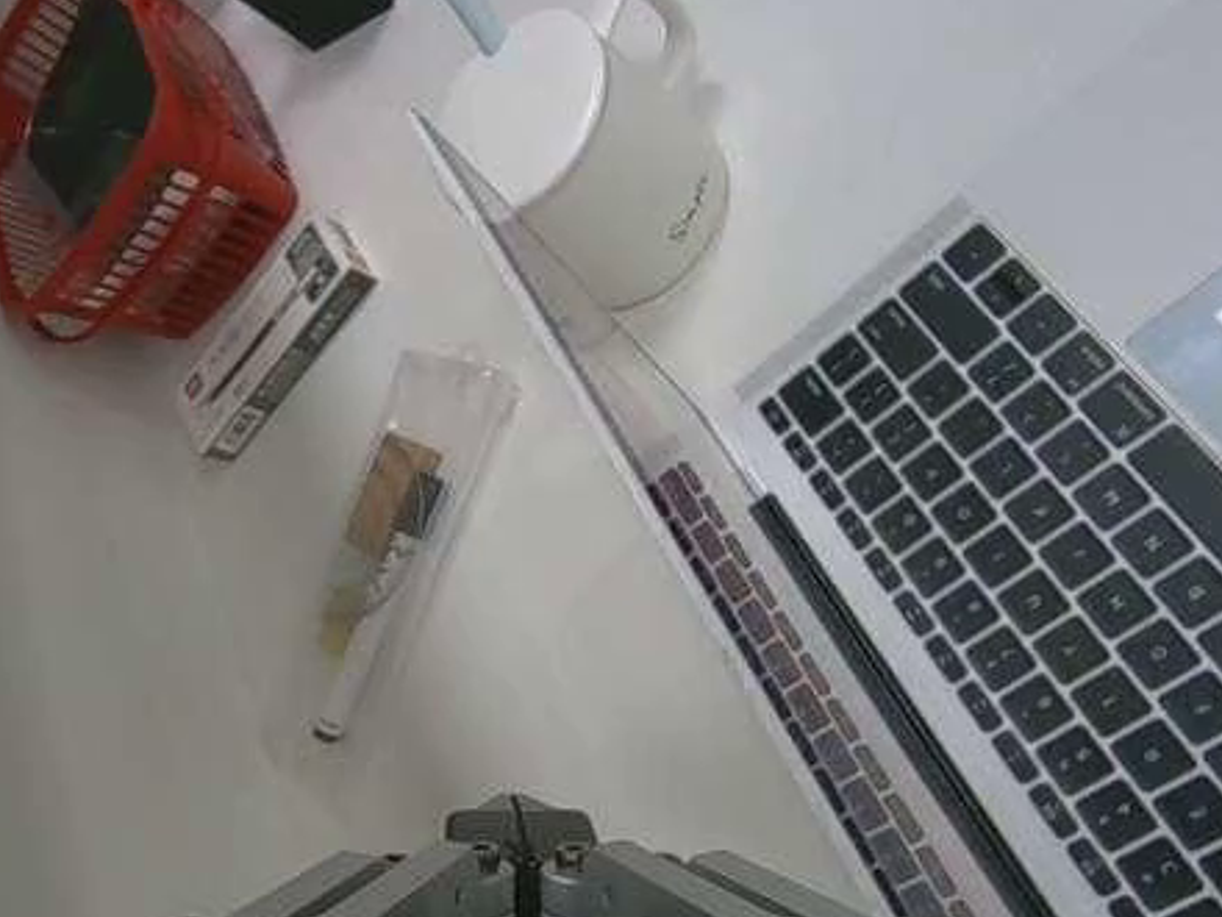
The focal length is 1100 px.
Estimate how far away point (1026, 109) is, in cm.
39.0
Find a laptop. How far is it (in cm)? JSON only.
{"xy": [1012, 732], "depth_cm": 34.8}
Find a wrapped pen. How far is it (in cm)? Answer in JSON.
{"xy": [395, 529], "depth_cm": 53.9}
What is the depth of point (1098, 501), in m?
0.343
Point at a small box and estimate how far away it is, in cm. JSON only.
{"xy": [281, 337], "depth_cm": 61.5}
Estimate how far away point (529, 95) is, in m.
0.419
